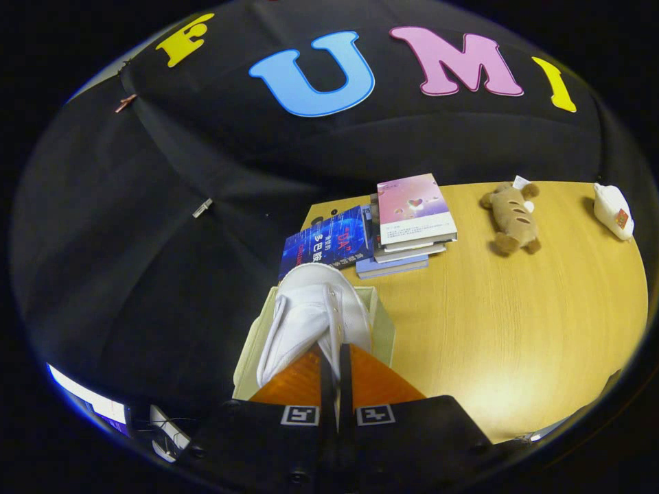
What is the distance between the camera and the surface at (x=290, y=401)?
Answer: Maybe 7.2 cm.
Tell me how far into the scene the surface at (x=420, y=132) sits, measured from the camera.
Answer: It's roughly 54.3 cm from the lens.
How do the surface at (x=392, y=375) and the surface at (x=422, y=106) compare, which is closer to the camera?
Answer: The surface at (x=392, y=375) is the nearer one.
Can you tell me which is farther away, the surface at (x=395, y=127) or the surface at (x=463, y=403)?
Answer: I'd go with the surface at (x=395, y=127).
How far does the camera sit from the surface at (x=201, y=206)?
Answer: About 81.9 cm.
